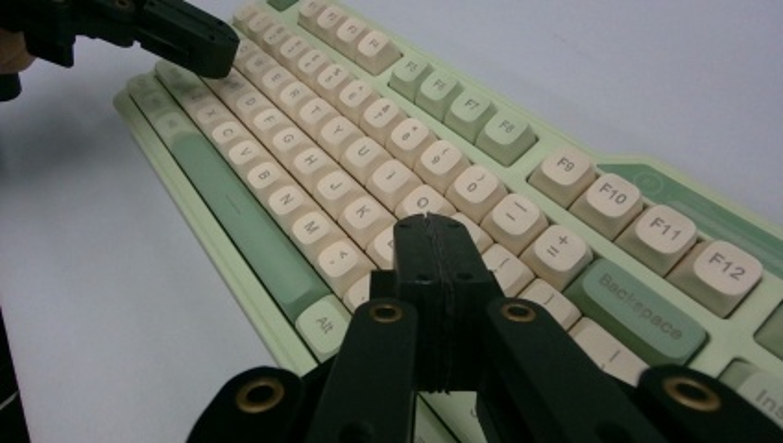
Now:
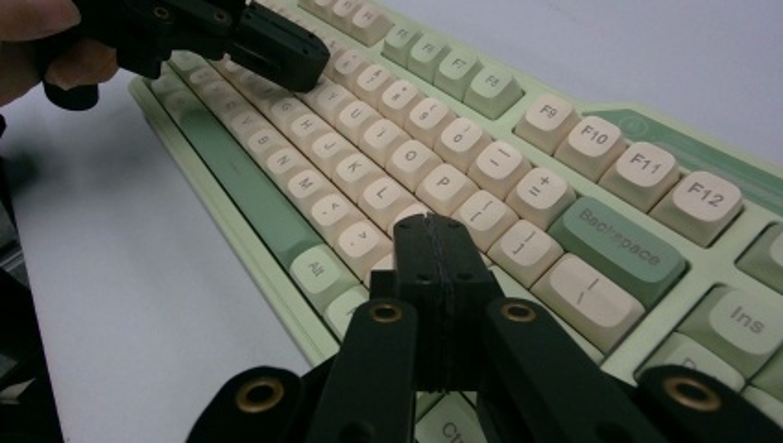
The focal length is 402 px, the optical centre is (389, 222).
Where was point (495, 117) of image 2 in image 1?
[509, 163]
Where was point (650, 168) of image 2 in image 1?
[670, 234]
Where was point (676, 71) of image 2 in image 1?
[682, 115]
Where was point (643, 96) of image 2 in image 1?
[650, 140]
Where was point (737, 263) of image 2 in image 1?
[756, 336]
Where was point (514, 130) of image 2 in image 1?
[528, 178]
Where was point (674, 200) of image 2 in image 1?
[695, 269]
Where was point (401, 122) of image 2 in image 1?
[411, 164]
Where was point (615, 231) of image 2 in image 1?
[636, 300]
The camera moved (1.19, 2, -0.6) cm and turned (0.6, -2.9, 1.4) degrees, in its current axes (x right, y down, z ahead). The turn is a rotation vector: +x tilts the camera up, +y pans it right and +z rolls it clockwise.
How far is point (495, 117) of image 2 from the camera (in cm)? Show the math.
Same point in image 1: (509, 163)
Lens distortion: small
Without the rotation = (509, 163) rotated by (-0.6, 2.9, -1.4) degrees = (530, 163)
Shift in y = 163 − 117 = 46 px
Pixels from centre = 163 − 222 = -59 px
Depth = (focal length × move down − pixels from centre × move ahead) / shift = (402 × 2 − (-59) × (-0.6)) / 46 = (804 − 35.4) / 46 = 768.6 / 46 = 16.7 cm
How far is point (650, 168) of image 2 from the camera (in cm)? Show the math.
Same point in image 1: (670, 234)
Lens distortion: small
Without the rotation = (670, 234) rotated by (-0.6, 2.9, -1.4) degrees = (702, 231)
Shift in y = 231 − 168 = 63 px
Pixels from centre = 231 − 222 = 9 px
Depth = (focal length × move down − pixels from centre × move ahead) / shift = (402 × 2 − 9 × (-0.6)) / 63 = (804 − (-5.4)) / 63 = 809.4 / 63 = 12.8 cm
